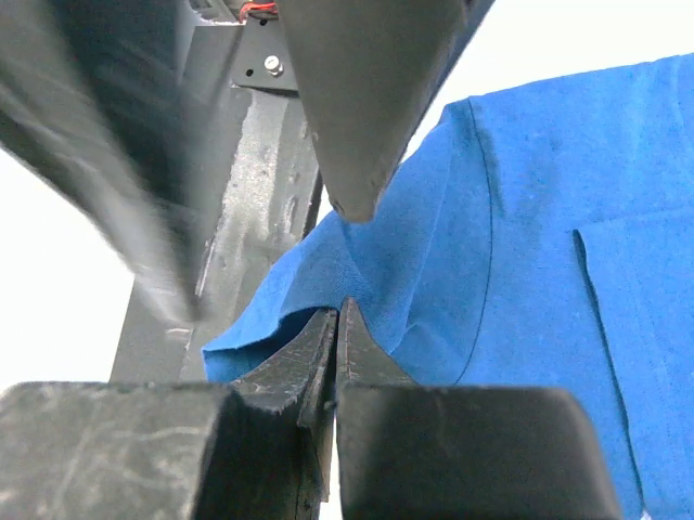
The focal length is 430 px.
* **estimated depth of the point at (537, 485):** 3 centimetres.
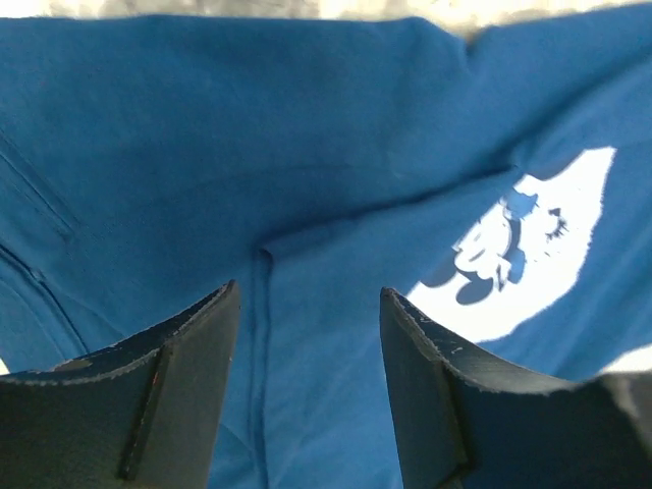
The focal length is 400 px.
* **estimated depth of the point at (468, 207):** 20 centimetres.
